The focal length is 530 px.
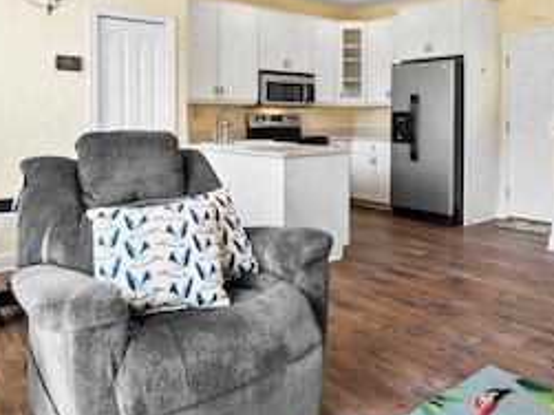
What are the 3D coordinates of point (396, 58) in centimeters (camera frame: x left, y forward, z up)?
(-143, 593, 176)

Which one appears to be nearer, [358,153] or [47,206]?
[47,206]

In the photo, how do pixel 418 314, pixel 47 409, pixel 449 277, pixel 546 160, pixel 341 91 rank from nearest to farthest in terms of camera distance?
1. pixel 47 409
2. pixel 418 314
3. pixel 449 277
4. pixel 546 160
5. pixel 341 91

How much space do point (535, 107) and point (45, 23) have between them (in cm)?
445

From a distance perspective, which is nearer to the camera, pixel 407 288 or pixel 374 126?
pixel 407 288

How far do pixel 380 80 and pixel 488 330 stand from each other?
412 cm

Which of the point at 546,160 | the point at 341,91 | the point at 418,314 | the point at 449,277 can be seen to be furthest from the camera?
the point at 341,91

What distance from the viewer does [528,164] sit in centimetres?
520

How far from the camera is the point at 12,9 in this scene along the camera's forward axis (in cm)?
413

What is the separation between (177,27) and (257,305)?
3.50 meters

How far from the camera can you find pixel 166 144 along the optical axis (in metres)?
2.47

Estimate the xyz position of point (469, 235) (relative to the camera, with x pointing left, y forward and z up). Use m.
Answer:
(-1.88, 4.92, -0.26)

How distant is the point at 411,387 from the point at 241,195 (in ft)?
7.96

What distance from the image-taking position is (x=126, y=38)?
4.58m

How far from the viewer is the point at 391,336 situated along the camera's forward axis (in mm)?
2817

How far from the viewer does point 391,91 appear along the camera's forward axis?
5943 mm

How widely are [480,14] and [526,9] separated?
0.49 metres

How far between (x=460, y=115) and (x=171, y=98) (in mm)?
2824

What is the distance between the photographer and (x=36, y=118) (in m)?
4.33

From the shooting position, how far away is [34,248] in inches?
84.9

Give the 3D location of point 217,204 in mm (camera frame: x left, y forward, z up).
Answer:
(202, 2236, 31)

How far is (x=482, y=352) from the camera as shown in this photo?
8.37ft

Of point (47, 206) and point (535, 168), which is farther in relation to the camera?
point (535, 168)
